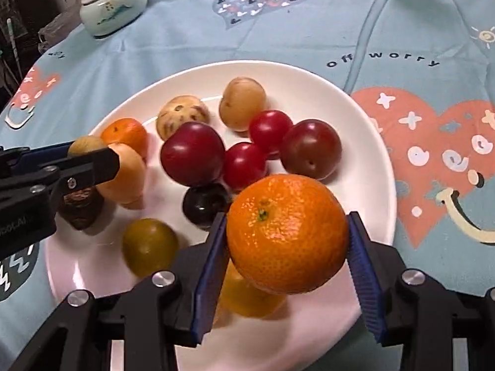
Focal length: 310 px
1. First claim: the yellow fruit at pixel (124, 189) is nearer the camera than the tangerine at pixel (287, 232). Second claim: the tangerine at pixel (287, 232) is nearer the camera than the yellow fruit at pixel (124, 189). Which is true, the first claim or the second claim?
The second claim
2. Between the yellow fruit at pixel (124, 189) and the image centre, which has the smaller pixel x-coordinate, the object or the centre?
The object
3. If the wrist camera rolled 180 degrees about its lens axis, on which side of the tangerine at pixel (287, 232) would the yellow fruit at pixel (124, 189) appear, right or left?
Right
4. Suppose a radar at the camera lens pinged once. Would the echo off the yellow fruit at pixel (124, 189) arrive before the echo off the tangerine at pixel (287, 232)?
No
